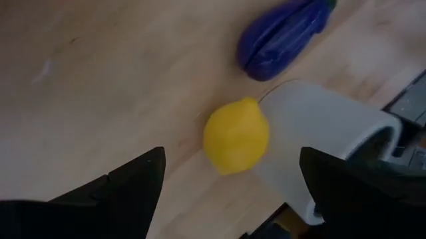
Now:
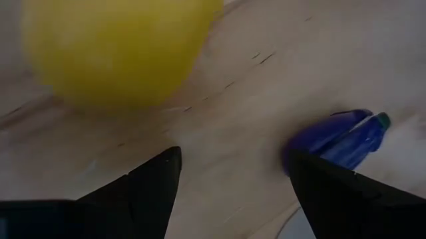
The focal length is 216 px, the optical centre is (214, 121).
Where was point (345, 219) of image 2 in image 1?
on the gripper
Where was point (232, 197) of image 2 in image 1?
[196, 93]
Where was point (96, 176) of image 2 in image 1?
[55, 79]
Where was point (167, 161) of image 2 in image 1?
on the gripper
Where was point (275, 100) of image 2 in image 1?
out of view
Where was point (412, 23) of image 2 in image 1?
out of view
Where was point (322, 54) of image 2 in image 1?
out of view
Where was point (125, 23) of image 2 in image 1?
out of view
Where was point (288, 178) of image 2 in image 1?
[248, 71]
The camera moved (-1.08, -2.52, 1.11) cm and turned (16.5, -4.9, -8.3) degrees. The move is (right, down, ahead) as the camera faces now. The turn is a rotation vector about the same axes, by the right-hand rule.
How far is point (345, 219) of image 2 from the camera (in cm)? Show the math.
Same point in image 1: it moves with the camera, so can't triangulate
Depth ≈ 6.6 cm
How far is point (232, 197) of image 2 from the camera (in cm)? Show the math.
Same point in image 1: (196, 93)
Lens distortion: small
With the camera's turn undone = (196, 93) rotated by (-16.5, 4.9, 8.3) degrees = (214, 154)
Disparity in y = 154 − 197 = -43 px
Pixels from centre = 154 − 121 = 33 px
Depth = (focal length × move down − pixels from centre × move ahead) / disparity = (216 × (-2.52) − 33 × 1.11) / (-43) = (-544.32 − 36.63) / (-43) = -580.95 / (-43) = 13.5 cm
